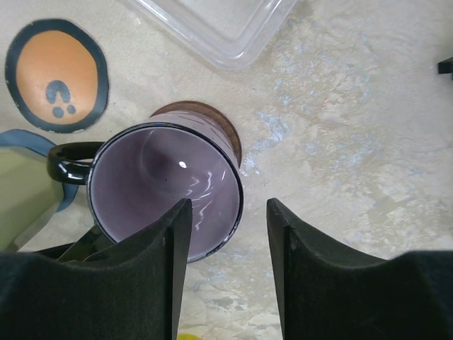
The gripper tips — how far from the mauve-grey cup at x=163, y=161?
about 11.2 cm
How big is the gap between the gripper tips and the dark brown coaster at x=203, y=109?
about 10.5 cm
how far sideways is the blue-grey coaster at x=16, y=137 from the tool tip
left by 18.9 cm
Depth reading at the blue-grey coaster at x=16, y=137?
about 24.3 cm
